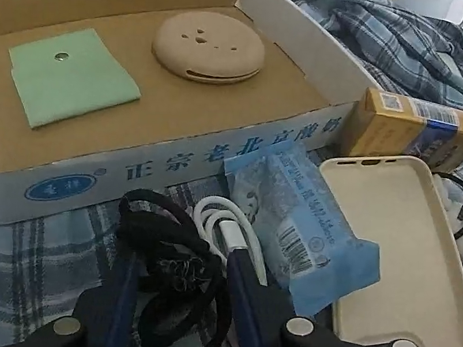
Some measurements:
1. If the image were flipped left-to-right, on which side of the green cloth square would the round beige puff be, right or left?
Left
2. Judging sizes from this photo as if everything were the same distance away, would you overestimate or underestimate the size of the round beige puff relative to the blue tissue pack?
Underestimate
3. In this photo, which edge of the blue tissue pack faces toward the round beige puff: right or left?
Left
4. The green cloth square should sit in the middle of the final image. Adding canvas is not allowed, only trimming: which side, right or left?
Right
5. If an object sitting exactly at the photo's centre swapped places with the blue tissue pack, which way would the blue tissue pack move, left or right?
Left
